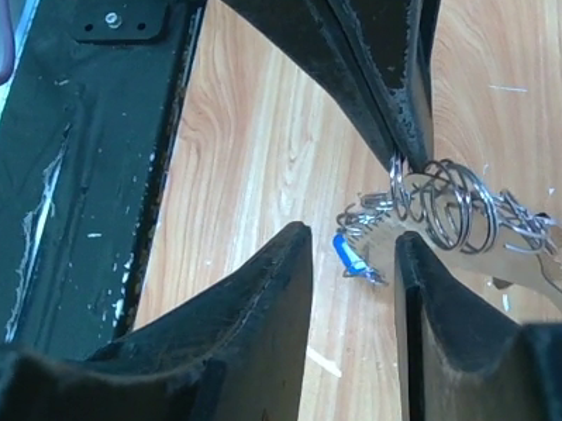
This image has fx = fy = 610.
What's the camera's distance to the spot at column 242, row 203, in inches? roughly 15.0 in
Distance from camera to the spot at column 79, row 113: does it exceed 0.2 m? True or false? true
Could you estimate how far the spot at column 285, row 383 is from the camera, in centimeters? roughly 11.8 cm
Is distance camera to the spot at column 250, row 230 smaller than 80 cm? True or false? true
